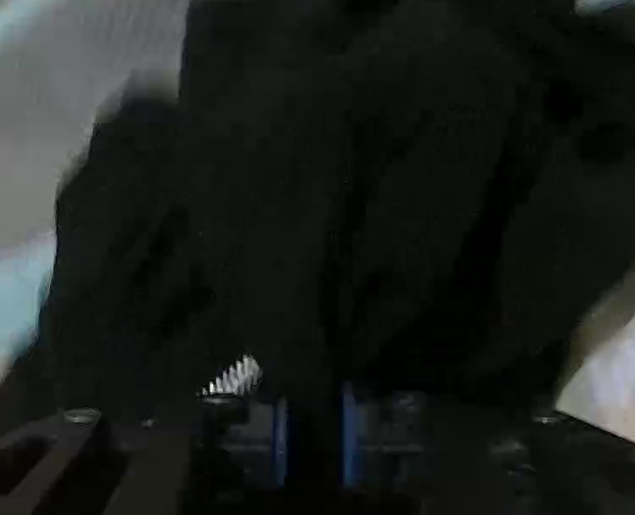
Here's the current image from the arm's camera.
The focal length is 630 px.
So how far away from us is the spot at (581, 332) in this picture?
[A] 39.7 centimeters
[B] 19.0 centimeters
B
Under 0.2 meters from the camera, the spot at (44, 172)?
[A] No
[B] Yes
A
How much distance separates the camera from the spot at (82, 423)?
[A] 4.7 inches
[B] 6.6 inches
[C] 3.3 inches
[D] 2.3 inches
C
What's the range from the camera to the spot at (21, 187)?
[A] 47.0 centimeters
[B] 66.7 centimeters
A
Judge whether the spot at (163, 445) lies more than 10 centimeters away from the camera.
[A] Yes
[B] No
B
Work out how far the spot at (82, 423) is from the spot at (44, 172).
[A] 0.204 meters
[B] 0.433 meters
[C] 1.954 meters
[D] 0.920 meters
B
